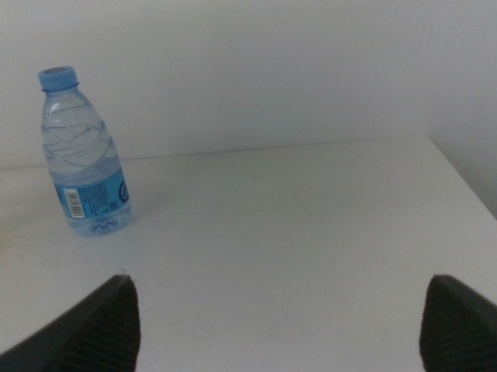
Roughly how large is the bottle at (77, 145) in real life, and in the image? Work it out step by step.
True size ≈ 16.5 cm
Endpoints: (52, 69), (107, 232)
Size in the image = √((107 − 52)² + (232 − 69)²) = 172 px
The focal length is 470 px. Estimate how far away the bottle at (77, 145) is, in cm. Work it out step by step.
Distance = focal length × true size / size in the image = 470 × 16.5 / 172 = 45.1 cm
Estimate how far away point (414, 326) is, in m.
0.330
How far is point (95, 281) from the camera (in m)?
0.411
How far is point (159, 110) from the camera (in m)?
0.615
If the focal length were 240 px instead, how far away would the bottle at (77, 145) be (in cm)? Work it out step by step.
Distance = focal length × true size / size in the image = 240 × 16.5 / 172 = 23.0 cm
